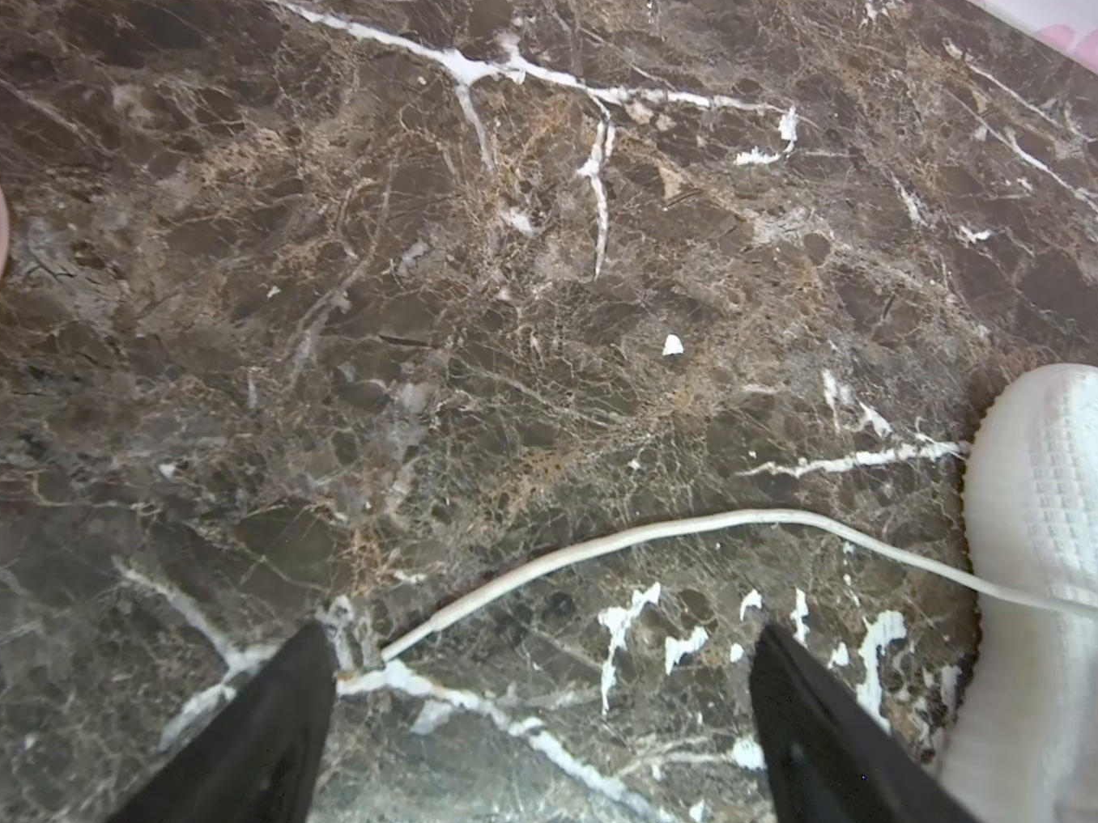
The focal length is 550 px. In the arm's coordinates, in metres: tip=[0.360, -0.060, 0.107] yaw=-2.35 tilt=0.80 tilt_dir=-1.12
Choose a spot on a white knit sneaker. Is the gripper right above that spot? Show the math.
White knit sneaker: pixel (1073, 748)
Going straight down, the gripper lands at: (437, 589)
Offset right in the picture ~ 0.228 m
Offset up in the picture ~ -0.057 m
Picture right, in the arm's axes = (cos(yaw), sin(yaw)) = (cos(-2.35), sin(-2.35)) = (-0.703, -0.711)
Picture up, in the arm's axes = (-sin(yaw), cos(yaw)) = (0.711, -0.703)
Move = offset right * picture right + offset up * picture up = 0.228 * (-0.703, -0.711) + (-0.057) * (0.711, -0.703) = (-0.201, -0.122) m
New position = tip + move = (0.360, -0.060) + (-0.201, -0.122) = (0.159, -0.182) m
Distance to move = sqrt((-0.201)**2 + (-0.122)**2) = 0.235 m
Lined up (within 0.02 m)? 0.235 >= 0.02, so no
